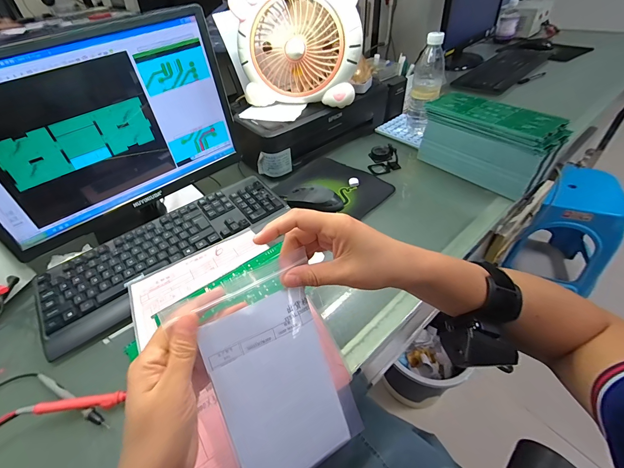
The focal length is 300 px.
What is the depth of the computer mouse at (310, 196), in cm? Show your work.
Edges: (285, 195), (343, 202)
Real span ≈ 11.9 cm
Span in the image = √((343 − 285)² + (202 − 195)²) = 58 px
Distance from the camera = focal length × real span / span in the image = 300 × 11.9 / 58 = 61.6 cm
